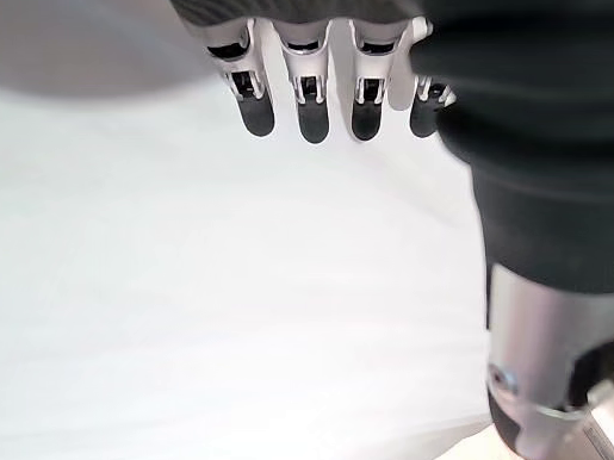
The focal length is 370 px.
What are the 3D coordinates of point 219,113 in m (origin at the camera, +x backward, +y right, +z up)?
(-0.216, -0.050, 0.067)

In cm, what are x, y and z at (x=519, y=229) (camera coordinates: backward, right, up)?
(-6.9, 3.9, 0.0)

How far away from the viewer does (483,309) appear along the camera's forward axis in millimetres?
495

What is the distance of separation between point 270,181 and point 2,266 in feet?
0.55

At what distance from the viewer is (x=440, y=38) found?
60 millimetres

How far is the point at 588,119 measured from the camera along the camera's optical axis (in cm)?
5.2

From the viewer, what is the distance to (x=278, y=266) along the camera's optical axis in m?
0.30

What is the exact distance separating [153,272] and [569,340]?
249mm

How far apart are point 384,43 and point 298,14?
7.6 centimetres

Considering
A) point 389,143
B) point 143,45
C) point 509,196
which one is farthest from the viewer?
point 389,143

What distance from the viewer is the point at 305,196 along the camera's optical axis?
270 mm

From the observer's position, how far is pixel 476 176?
72 mm

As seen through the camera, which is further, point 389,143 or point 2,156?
point 389,143

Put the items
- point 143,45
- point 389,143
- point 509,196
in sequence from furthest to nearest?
point 389,143 → point 143,45 → point 509,196

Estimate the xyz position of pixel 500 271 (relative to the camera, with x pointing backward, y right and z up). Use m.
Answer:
(-0.080, 0.042, -0.009)

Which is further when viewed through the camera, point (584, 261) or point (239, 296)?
point (239, 296)

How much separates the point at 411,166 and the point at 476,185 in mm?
223

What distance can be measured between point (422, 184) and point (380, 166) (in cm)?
5.0

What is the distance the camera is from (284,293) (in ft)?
1.08

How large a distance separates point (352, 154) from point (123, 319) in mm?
208

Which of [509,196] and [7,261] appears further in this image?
[7,261]

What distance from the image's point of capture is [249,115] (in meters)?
0.19

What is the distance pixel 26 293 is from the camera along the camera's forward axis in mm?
241
